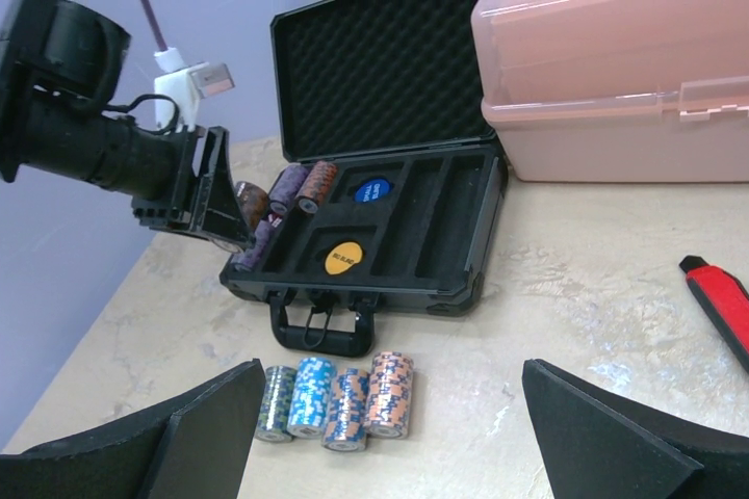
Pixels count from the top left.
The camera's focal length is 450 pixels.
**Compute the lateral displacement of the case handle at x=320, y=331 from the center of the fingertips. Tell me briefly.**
Roughly 0.081 m left.

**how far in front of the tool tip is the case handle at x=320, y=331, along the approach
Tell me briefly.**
Still 0.226 m.

